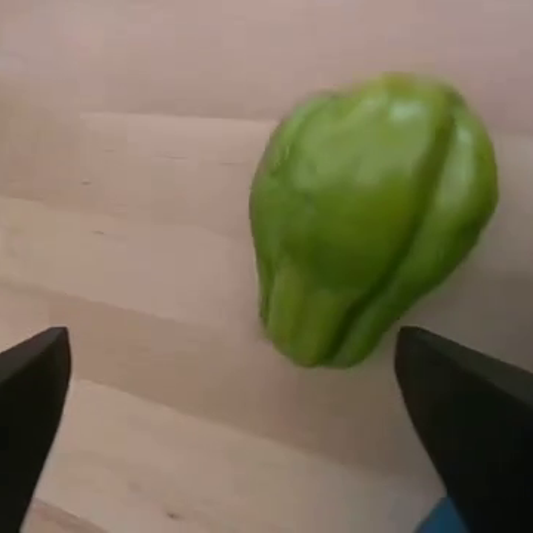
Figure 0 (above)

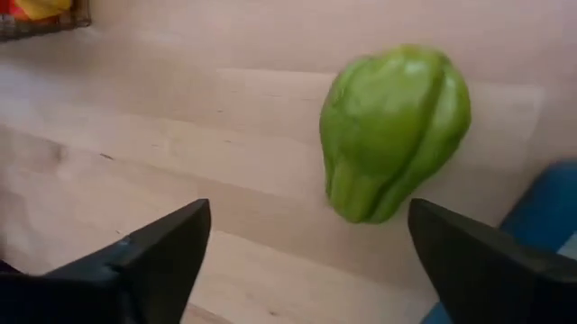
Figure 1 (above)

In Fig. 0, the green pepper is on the right.
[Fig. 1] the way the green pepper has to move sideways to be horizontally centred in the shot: left.
